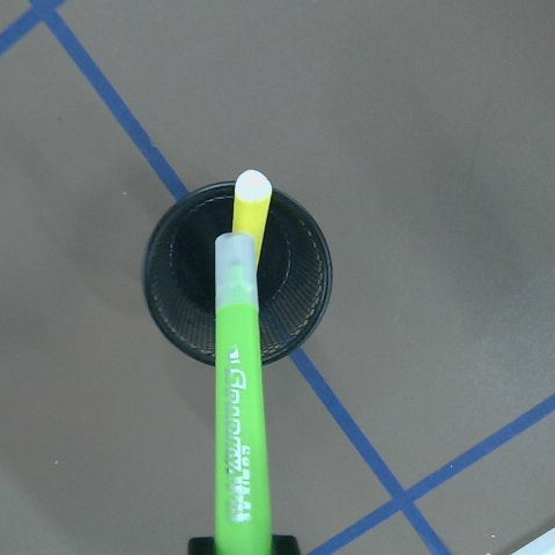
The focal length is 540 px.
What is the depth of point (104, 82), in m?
0.335
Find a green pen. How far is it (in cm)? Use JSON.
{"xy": [242, 459], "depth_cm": 15.6}
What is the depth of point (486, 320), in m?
0.355
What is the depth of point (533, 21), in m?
0.325
